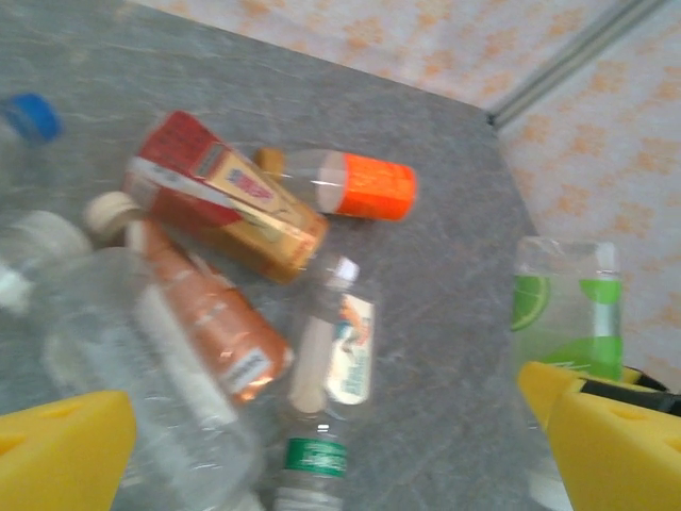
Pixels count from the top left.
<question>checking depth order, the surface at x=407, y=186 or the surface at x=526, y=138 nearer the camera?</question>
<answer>The surface at x=407, y=186.</answer>
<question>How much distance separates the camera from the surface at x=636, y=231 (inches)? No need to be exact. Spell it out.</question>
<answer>Twenty-three inches.</answer>
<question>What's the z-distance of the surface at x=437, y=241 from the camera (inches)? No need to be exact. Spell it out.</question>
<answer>Nineteen inches.</answer>
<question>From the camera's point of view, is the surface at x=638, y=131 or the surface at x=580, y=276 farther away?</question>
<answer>The surface at x=638, y=131.</answer>
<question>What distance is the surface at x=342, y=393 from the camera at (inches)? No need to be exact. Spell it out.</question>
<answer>Eleven inches.</answer>
